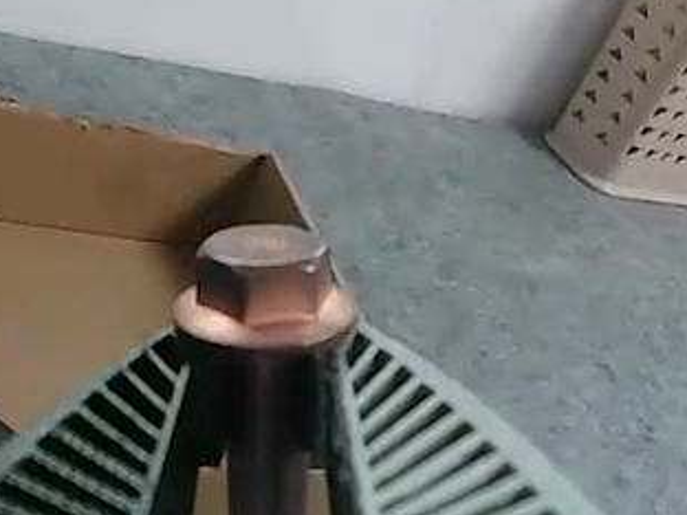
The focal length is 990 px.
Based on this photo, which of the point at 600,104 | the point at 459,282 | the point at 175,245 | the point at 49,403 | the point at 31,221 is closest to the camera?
the point at 49,403

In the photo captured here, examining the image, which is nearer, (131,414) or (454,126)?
(131,414)

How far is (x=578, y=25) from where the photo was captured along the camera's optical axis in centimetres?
65.2

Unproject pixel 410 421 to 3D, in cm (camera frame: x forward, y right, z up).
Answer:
(10.5, 0.7, -1.7)

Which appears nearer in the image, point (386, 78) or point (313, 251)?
point (313, 251)

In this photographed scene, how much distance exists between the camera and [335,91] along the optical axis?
59.4 centimetres

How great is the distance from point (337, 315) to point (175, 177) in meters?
0.264

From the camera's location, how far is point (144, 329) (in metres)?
0.350

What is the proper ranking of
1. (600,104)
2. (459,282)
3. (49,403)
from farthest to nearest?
(600,104), (459,282), (49,403)

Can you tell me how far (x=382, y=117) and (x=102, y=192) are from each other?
0.866 ft

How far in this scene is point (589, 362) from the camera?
0.476 metres

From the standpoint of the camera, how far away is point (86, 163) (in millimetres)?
354

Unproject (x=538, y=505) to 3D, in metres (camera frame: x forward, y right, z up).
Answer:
(0.093, 0.018, -0.022)

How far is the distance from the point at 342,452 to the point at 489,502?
0.017m

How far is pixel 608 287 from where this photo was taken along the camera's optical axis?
1.811 ft

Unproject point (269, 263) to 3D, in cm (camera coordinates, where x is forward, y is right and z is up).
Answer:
(11.5, -0.9, -0.1)

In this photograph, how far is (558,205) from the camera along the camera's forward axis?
61.1 cm

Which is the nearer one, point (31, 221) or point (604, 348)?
point (31, 221)

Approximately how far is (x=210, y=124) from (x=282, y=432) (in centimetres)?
38.7

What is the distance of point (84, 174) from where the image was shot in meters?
0.357

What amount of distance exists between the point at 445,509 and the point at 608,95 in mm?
599

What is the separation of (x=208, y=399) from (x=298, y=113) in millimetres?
439

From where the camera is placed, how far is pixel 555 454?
40.5 centimetres
